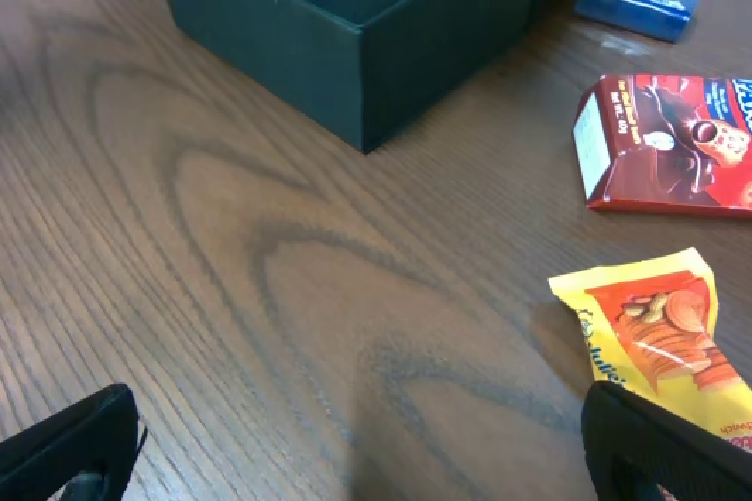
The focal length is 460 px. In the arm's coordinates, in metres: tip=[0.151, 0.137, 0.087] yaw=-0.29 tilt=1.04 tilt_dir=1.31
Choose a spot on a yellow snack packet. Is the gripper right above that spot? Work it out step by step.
Yellow snack packet: at (668, 354)
Spot straight below the gripper: (363, 491)
Offset right in the picture ≈ 0.116 m
Offset up in the picture ≈ 0.043 m
Picture right, in the arm's axes = (cos(yaw), sin(yaw)) = (cos(-0.29), sin(-0.29)) = (0.958, -0.286)
Picture up, in the arm's axes = (-sin(yaw), cos(yaw)) = (0.286, 0.958)
Move = offset right · picture right + offset up · picture up = 0.116 · (0.958, -0.286) + 0.043 · (0.286, 0.958) = (0.123, 0.008) m
New position = tip + move = (0.151, 0.137) + (0.123, 0.008) = (0.274, 0.145) m
Length of the move = √(0.123² + 0.008²) = 0.123 m
Lined up (within 0.02 m)? 0.123 ≥ 0.02, so no
